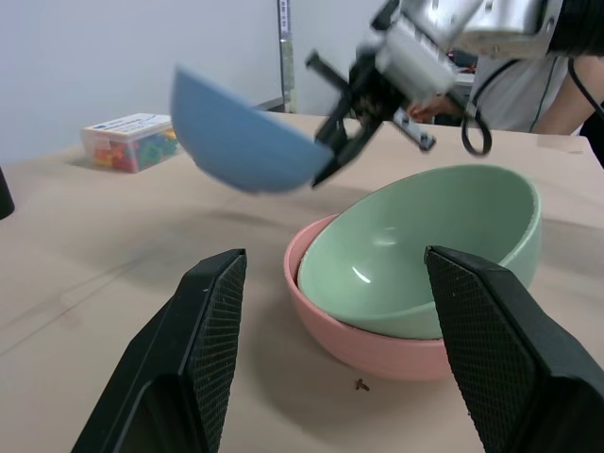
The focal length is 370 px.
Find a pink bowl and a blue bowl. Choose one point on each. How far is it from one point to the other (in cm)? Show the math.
Pink bowl: at (399, 359), depth ≈ 17.0 cm
Blue bowl: at (284, 165), depth ≈ 26.1 cm
Gap across the image ≈ 11.9 cm
Depth gap = 26.1 - 17.0 = 9.1 cm
Straight-line distance = √(gap across the image² + depth gap²) = √(11.9² + 9.1²) = 15.0 cm
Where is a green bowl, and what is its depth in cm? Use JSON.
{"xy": [363, 274], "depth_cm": 27.3}
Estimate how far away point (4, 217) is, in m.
0.439
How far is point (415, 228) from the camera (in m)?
0.273
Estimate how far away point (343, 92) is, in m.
0.295
